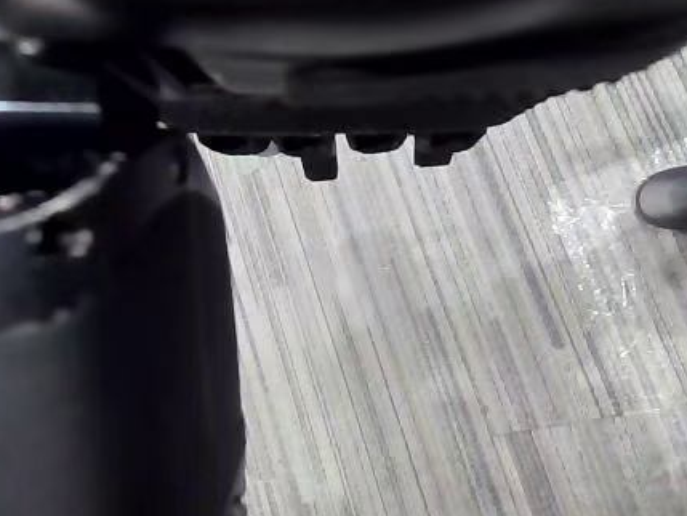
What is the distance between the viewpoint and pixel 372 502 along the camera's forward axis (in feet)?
2.468

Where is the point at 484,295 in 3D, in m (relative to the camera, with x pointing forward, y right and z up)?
(0.659, 0.185, -0.050)

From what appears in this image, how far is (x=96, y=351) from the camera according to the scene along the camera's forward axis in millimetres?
43

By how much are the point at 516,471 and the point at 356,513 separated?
260 mm

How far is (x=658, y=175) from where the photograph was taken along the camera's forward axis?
0.553 m

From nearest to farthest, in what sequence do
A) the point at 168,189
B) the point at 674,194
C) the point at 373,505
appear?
1. the point at 168,189
2. the point at 674,194
3. the point at 373,505

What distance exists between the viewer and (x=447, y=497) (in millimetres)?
701

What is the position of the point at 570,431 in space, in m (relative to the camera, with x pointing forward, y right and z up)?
(0.628, 0.277, -0.213)

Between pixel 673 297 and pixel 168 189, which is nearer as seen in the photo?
pixel 168 189

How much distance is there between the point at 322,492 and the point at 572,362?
43.3cm

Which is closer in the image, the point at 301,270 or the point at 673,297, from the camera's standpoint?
the point at 673,297

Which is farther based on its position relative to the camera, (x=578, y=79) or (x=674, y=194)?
(x=674, y=194)

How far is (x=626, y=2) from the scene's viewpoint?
0.050 m

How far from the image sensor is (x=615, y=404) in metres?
0.605

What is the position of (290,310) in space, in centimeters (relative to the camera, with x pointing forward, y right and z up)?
(79.0, -8.5, -8.7)

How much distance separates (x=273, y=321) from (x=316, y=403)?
14.8 centimetres

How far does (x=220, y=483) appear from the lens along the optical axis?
0.062 meters

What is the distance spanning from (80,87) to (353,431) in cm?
76.8

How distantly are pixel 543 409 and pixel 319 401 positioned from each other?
0.323m

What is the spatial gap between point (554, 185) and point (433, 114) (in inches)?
23.55

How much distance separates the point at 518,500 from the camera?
66.1 cm

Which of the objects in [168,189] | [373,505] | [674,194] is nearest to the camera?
[168,189]

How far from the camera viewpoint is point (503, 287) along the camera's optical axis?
25.50 inches
